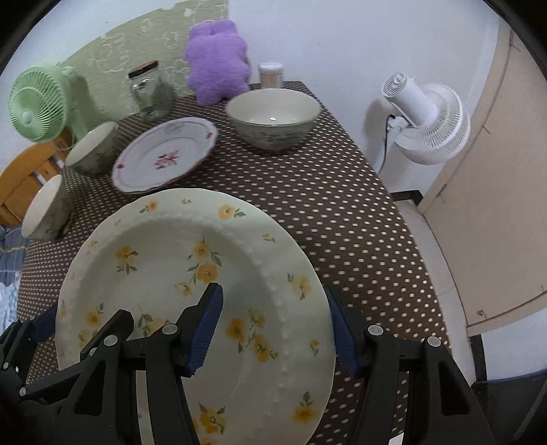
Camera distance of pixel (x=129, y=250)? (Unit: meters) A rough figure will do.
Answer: 0.13 m.
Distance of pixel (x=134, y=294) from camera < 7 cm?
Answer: No.
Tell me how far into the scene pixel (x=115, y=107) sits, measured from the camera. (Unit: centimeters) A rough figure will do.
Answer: 39 cm.
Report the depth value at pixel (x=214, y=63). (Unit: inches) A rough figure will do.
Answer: 12 in.
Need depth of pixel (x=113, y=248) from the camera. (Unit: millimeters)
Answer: 124 mm.
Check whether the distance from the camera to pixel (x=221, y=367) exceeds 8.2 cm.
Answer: Yes.
